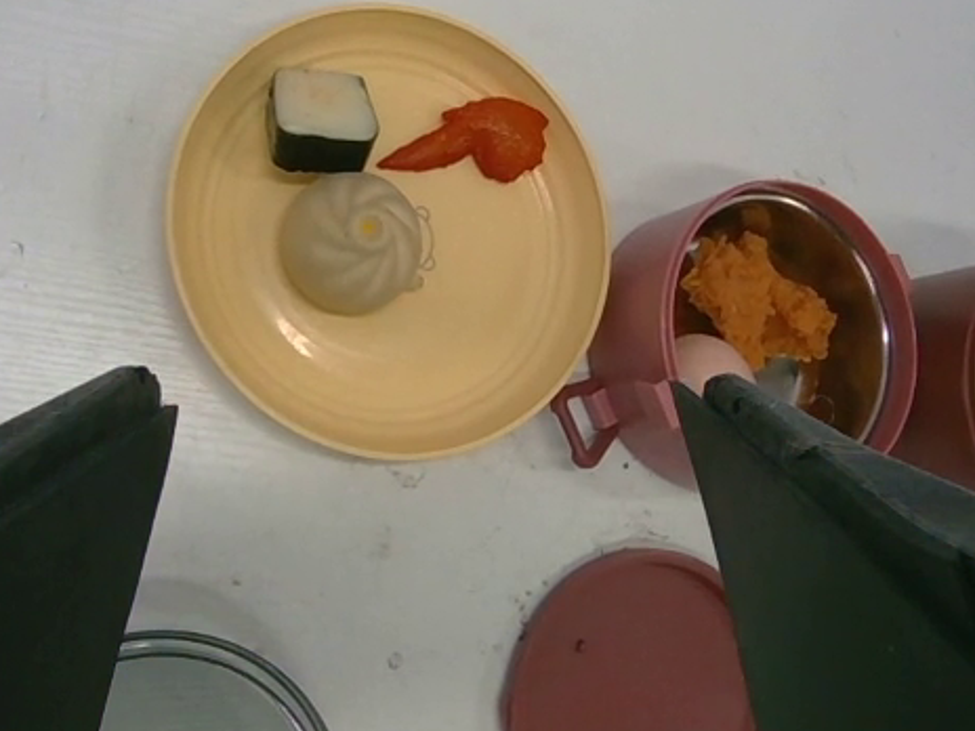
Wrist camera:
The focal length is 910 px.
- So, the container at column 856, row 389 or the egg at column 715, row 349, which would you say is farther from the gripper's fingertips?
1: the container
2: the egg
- 1
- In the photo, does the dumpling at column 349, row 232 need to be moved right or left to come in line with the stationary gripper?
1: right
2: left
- 1
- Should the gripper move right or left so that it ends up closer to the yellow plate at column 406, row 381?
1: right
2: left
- 2
